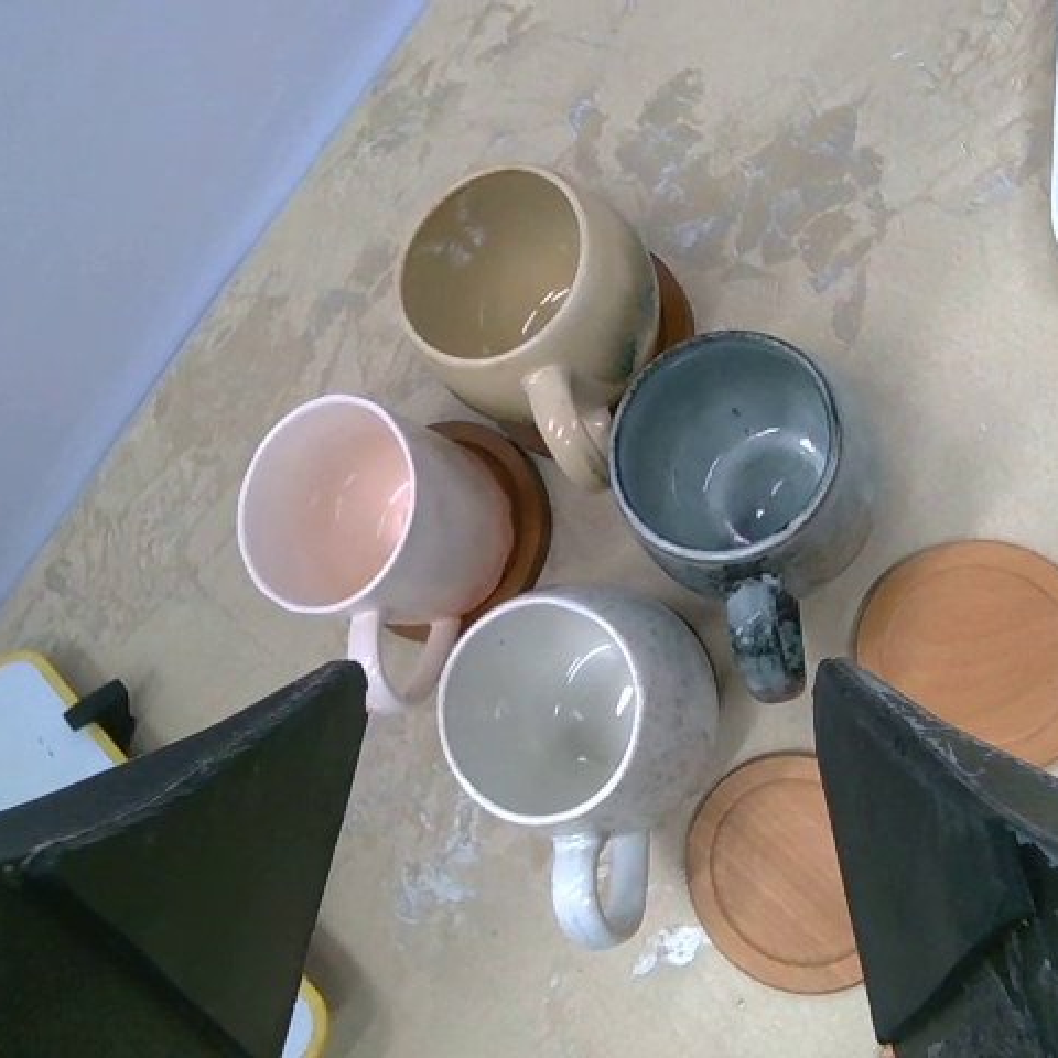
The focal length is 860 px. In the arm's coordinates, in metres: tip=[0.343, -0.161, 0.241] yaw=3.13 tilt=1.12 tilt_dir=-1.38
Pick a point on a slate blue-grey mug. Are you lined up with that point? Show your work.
Slate blue-grey mug: pixel (743, 479)
Where the gripper would land if lowered vertically: (819, 721)
Error right in the image ≈ -0.022 m
Error up in the image ≈ 0.099 m
Image right, in the arm's axes = (cos(yaw), sin(yaw)) = (cos(3.13), sin(3.13)) = (-1.000, 0.012)
Image up, in the arm's axes = (-sin(yaw), cos(yaw)) = (-0.012, -1.000)
Move = error right × image right + error up × image up = -0.022 × (-1.000, 0.012) + 0.099 × (-0.012, -1.000) = (0.021, -0.099) m
Goal = tip + move = (0.343, -0.161) + (0.021, -0.099) = (0.364, -0.260) m
Length of the move = √(0.021² + (-0.099)²) = 0.101 m
Lined up (within 0.02 m)? 0.101 ≥ 0.02, so no
